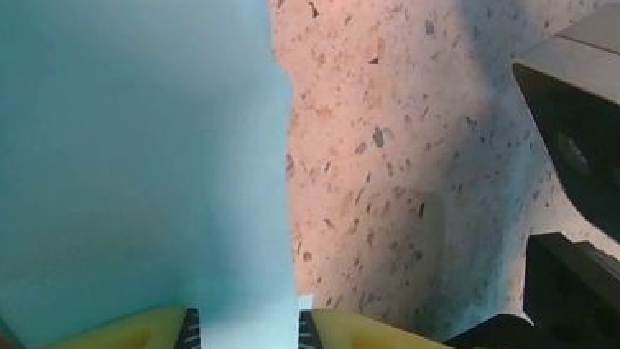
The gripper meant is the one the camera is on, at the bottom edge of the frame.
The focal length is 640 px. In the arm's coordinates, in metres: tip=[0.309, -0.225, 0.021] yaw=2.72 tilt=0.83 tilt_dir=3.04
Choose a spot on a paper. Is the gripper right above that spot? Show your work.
Paper: at (27, 30)
Spot straight below the gripper: (203, 312)
Offset right in the picture ≈ -0.026 m
Offset up in the picture ≈ 0.046 m
Picture right, in the arm's axes = (cos(yaw), sin(yaw)) = (cos(2.72), sin(2.72)) = (-0.912, 0.409)
Picture up, in the arm's axes = (-sin(yaw), cos(yaw)) = (-0.409, -0.912)
Move = offset right * picture right + offset up * picture up = -0.026 * (-0.912, 0.409) + 0.046 * (-0.409, -0.912) = (0.005, -0.053) m
Target = tip + move = (0.309, -0.225) + (0.005, -0.053) = (0.314, -0.278) m
Distance to move = sqrt(0.005^2 + (-0.053)^2) = 0.053 m
Lined up (within 0.02 m)? 0.053 >= 0.02, so no
